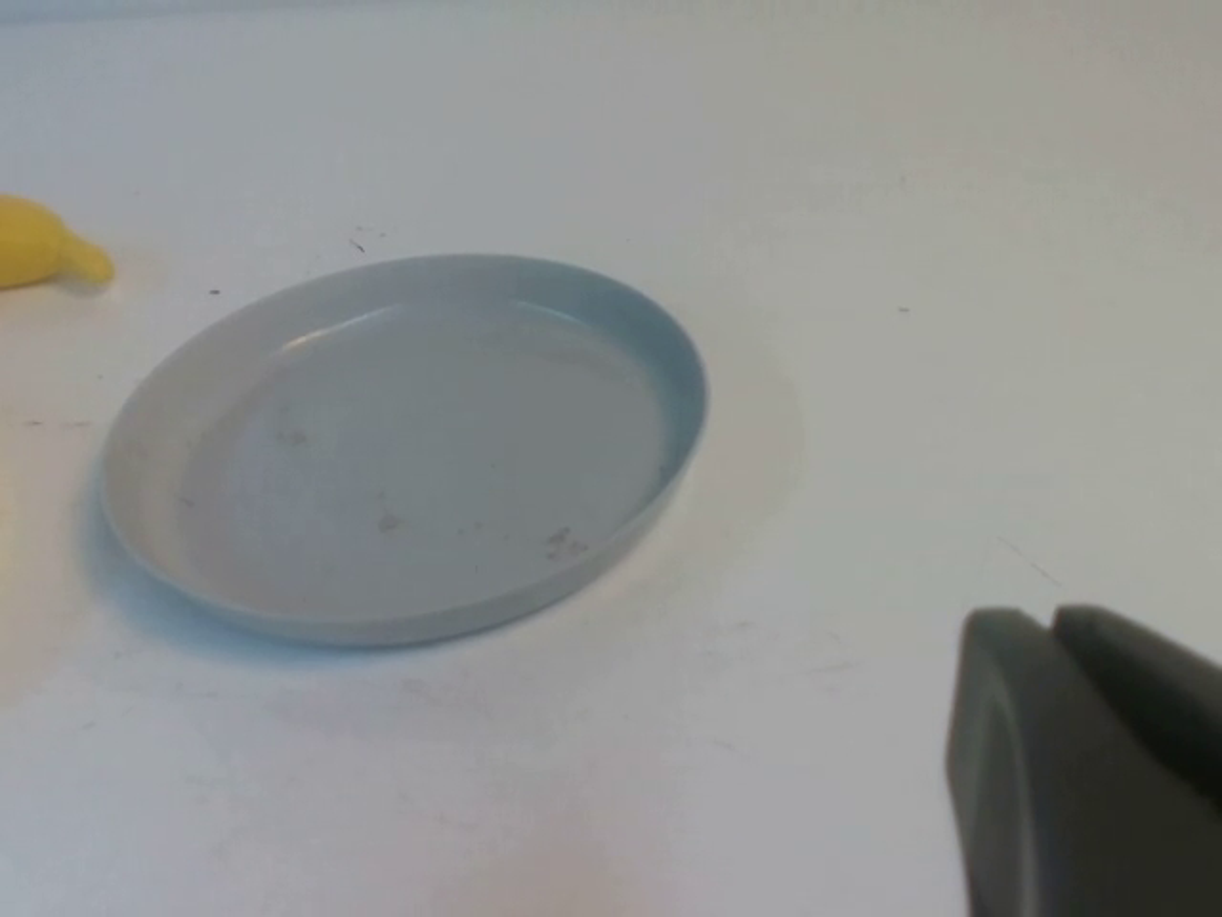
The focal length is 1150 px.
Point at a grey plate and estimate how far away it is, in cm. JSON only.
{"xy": [405, 449], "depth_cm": 39.0}
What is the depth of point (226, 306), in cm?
47.5
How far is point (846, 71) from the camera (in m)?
0.597
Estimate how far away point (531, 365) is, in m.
0.420
